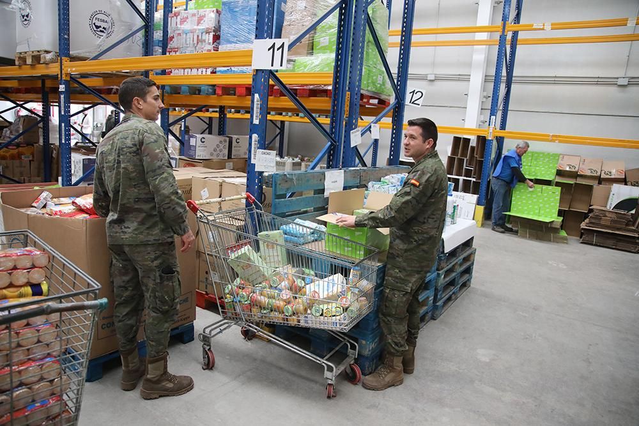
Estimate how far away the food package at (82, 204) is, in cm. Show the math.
Opposite edges: (71, 203), (93, 203)
Actual size ≈ 15.8 cm
Apparent size = 93 - 71 = 22 px
Focal length ≈ 430 px
Distance from the camera = focal length × actual size / apparent size = 430 × 15.8 / 22 = 308.8 cm
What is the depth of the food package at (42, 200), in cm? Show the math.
Opposite edges: (34, 207), (50, 192)
Actual size ≈ 16.5 cm
Apparent size = √((50 - 34)² + (207 - 192)²) = 22 px
Distance from the camera = focal length × actual size / apparent size = 430 × 16.5 / 22 = 322.5 cm
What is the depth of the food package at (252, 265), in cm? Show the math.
Opposite edges: (236, 250), (261, 282)
Actual size ≈ 28.8 cm
Apparent size = √((261 - 236)² + (282 - 250)²) = 41 px
Distance from the camera = focal length × actual size / apparent size = 430 × 28.8 / 41 = 302.0 cm
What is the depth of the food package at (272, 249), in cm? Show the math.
Opposite edges: (269, 230), (275, 268)
Actual size ≈ 27.7 cm
Apparent size = √((275 - 269)² + (268 - 230)²) = 38 px
Distance from the camera = focal length × actual size / apparent size = 430 × 27.7 / 38 = 313.4 cm
